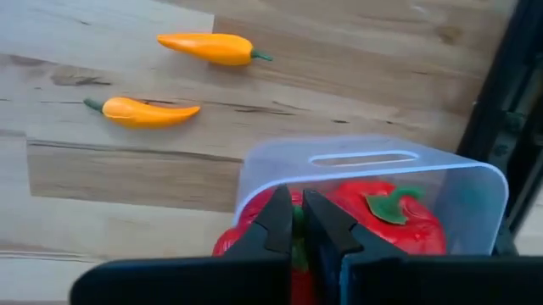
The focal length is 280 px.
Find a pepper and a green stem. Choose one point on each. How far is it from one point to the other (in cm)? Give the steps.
Pepper: pixel (225, 49), depth ≈ 16.0 cm
Green stem: pixel (255, 54), depth ≈ 16.9 cm
Offset in the image plane ≈ 1.7 cm
Depth offset = 16.9 - 16.0 = 0.9 cm
Distance = sqrt(offset in the image plane^2 + depth offset^2) = sqrt(1.7^2 + 0.9^2) = 1.9 cm
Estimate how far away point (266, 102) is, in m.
0.18
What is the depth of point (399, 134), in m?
0.21
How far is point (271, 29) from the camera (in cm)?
17.0
